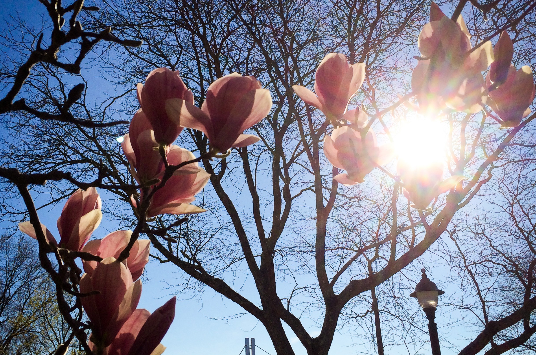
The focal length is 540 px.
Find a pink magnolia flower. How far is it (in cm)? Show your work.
Position in the image: (225, 111)
Endpoints: (176, 123), (270, 99)
Size in pixels = sqrt((270 - 176)^2 + (123 - 99)^2) = 97 px
Physical size ≈ 11.6 cm
Distance from the camera = focal length * physical size / size in pixels = 540 * 11.6 / 97 = 64.6 cm
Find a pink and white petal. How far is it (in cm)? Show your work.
Position in the image: (123, 311)
Endpoints: (105, 344), (140, 280)
Size in pixels = sqrt((140 - 105)^2 + (344 - 280)^2) = 73 px
Physical size ≈ 8.1 cm
Distance from the camera = focal length * physical size / size in pixels = 540 * 8.1 / 73 = 59.9 cm
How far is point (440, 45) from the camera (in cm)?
79.4
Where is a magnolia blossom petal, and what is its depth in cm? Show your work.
Position in the image: (157, 102)
Endpoints: (162, 68), (164, 143)
Size in pixels = sqrt((164 - 162)^2 + (143 - 68)^2) = 75 px
Physical size ≈ 8.9 cm
Distance from the camera = focal length * physical size / size in pixels = 540 * 8.9 / 75 = 64.1 cm
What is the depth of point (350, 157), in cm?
94.3
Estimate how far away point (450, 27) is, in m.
0.78
